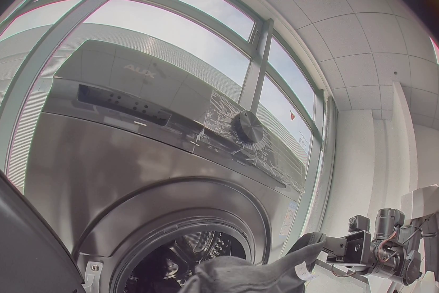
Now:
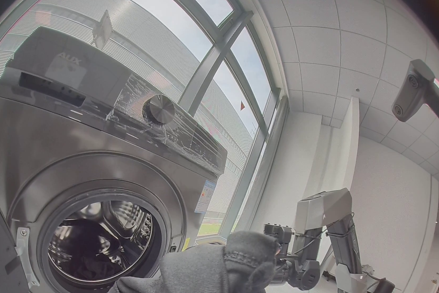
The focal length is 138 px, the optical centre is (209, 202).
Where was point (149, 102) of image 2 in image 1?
[238, 120]
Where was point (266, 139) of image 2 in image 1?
[322, 146]
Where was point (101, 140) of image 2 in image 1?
[191, 164]
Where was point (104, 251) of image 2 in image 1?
[172, 274]
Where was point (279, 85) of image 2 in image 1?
[321, 86]
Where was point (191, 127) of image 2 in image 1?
[276, 144]
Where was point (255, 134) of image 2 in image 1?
[310, 143]
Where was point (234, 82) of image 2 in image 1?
[279, 93]
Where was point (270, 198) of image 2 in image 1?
[335, 211]
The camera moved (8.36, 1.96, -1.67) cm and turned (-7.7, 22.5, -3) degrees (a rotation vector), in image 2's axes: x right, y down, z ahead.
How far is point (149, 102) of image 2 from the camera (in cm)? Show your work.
Same point in image 1: (238, 120)
Lens distortion: too large to triangulate
Depth by eye ≈ 20.4 cm
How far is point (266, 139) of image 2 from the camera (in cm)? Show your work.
Same point in image 1: (322, 146)
Lens distortion: too large to triangulate
Depth by eye ≈ 213.8 cm
